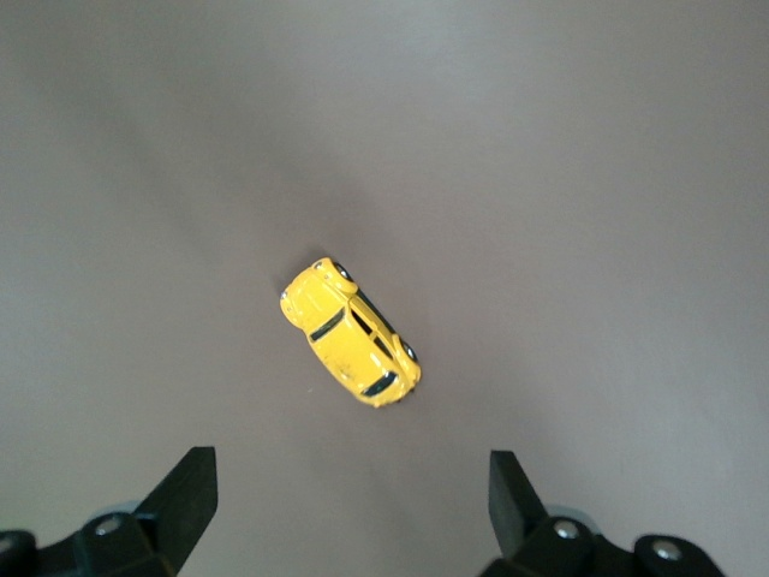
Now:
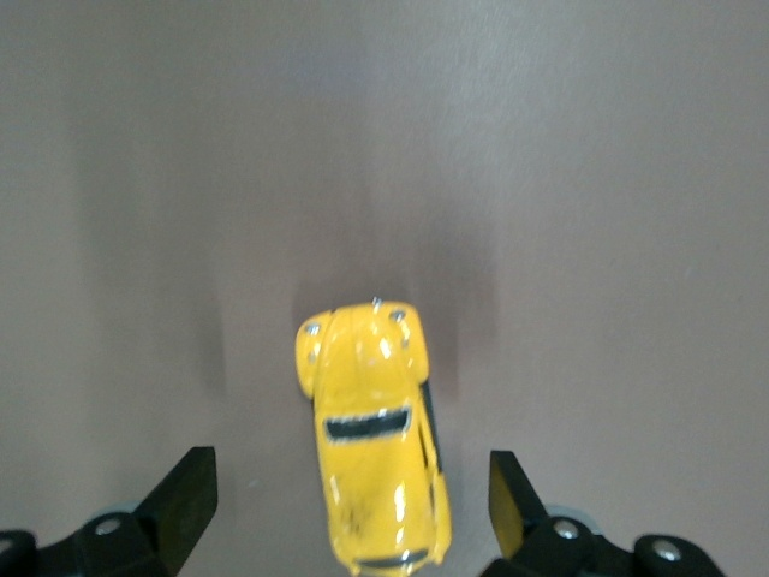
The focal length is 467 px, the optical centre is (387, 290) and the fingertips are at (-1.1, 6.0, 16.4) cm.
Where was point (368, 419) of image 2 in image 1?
[327, 323]
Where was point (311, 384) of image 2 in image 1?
[296, 321]
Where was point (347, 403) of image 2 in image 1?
[316, 321]
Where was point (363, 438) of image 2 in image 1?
[327, 332]
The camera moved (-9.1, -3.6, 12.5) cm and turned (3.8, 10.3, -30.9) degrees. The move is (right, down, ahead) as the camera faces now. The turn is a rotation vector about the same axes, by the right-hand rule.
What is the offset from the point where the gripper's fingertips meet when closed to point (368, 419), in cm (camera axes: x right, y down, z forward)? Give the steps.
Match in image 1: (327, 323)
Lens distortion: small
With the camera's turn undone = (327, 323) rotated by (-3.8, -10.3, 30.9) degrees = (225, 295)
Parallax in x = 225 − 368 = -143 px
Pixels from centre = 225 − 387 = -162 px
Depth = (focal length × move right − pixels from centre × move ahead) ÷ parallax = (467 × (-9.1) − (-162) × 12.5) ÷ (-143) = (-4249.7 − (-2025)) ÷ (-143) = -2224.7 ÷ (-143) = 15.6 cm
Right of the camera = (x − centre x) × depth ÷ focal length = (368 − 387) × 15.6 ÷ 467 = -0.6 cm
Down from the camera = (y − centre y) × depth ÷ focal length = (419 − 290) × 15.6 ÷ 467 = 4.3 cm
From the fingertips = (right, down, depth) − fingertips = (-0.6, 4.3, 15.6) − (-1.1, 6.0, 16.4) = (0.5, -1.7, -0.8) cm
Would the fingertips close on that exact spot? maybe
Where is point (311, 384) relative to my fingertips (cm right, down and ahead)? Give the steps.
Match in image 1: (296, 321)
Lens distortion: small
With the camera's turn undone = (296, 321) rotated by (-3.8, -10.3, 30.9) degrees = (197, 276)
Parallax in x = 197 − 311 = -114 px
Pixels from centre = 197 − 387 = -190 px
Depth = (focal length × move right − pixels from centre × move ahead) ÷ parallax = (467 × (-9.1) − (-190) × 12.5) ÷ (-114) = (-4249.7 − (-2375)) ÷ (-114) = -1874.7 ÷ (-114) = 16.4 cm
Right of the camera = (x − centre x) × depth ÷ focal length = (311 − 387) × 16.4 ÷ 467 = -2.7 cm
Down from the camera = (y − centre y) × depth ÷ focal length = (384 − 290) × 16.4 ÷ 467 = 3.3 cm
From the fingertips = (right, down, depth) − fingertips = (-2.7, 3.3, 16.4) − (-1.1, 6.0, 16.4) = (-1.6, -2.7, 0.0) cm
Would the fingertips close on that exact spot? no
